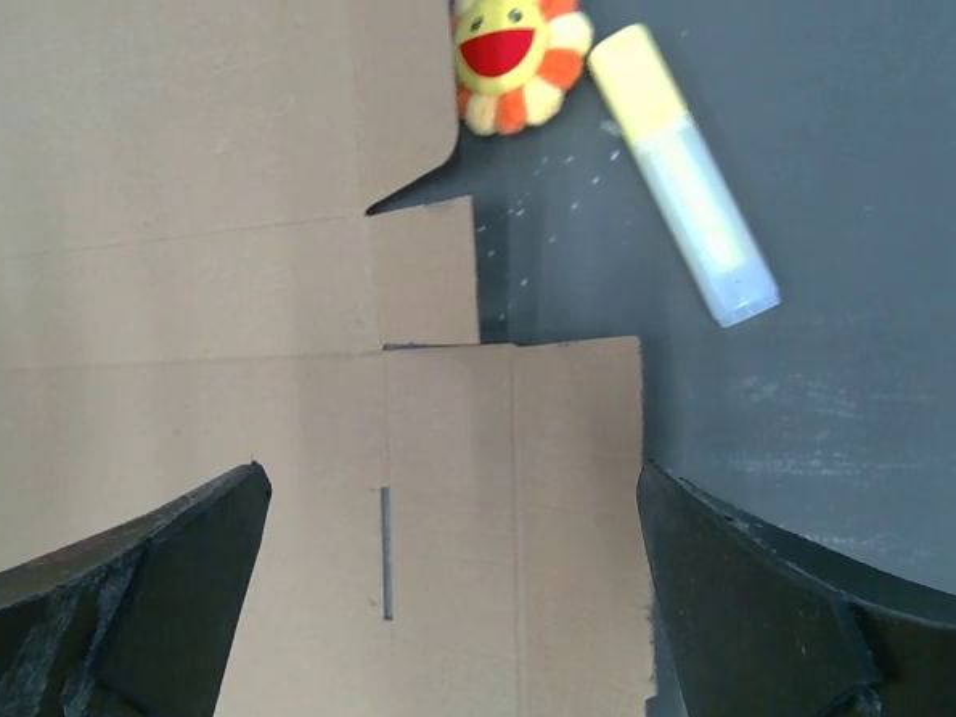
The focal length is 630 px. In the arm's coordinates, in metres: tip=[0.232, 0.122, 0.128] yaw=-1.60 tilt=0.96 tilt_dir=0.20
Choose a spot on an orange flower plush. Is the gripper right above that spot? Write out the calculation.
Orange flower plush: pixel (522, 49)
Spot straight below the gripper: (543, 453)
Error right in the picture ≈ -0.002 m
Error up in the picture ≈ 0.157 m
Picture right, in the arm's axes = (cos(yaw), sin(yaw)) = (cos(-1.60), sin(-1.60)) = (-0.029, -1.000)
Picture up, in the arm's axes = (-sin(yaw), cos(yaw)) = (1.000, -0.029)
Move = error right × picture right + error up × picture up = -0.002 × (-0.029, -1.000) + 0.157 × (1.000, -0.029) = (0.157, -0.003) m
Goal = tip + move = (0.232, 0.122) + (0.157, -0.003) = (0.389, 0.119) m
Length of the move = √(0.157² + (-0.003)²) = 0.157 m
Lined up (within 0.02 m)? 0.157 ≥ 0.02, so no
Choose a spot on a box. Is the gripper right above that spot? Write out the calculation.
Box: pixel (183, 296)
Spot straight below the gripper: (543, 453)
Error right in the picture ≈ -0.178 m
Error up in the picture ≈ 0.074 m
Picture right, in the arm's axes = (cos(yaw), sin(yaw)) = (cos(-1.60), sin(-1.60)) = (-0.029, -1.000)
Picture up, in the arm's axes = (-sin(yaw), cos(yaw)) = (1.000, -0.029)
Move = error right × picture right + error up × picture up = -0.178 × (-0.029, -1.000) + 0.074 × (1.000, -0.029) = (0.079, 0.176) m
Goal = tip + move = (0.232, 0.122) + (0.079, 0.176) = (0.311, 0.298) m
Length of the move = √(0.079² + 0.176²) = 0.193 m
Lined up (within 0.02 m)? 0.193 ≥ 0.02, so no
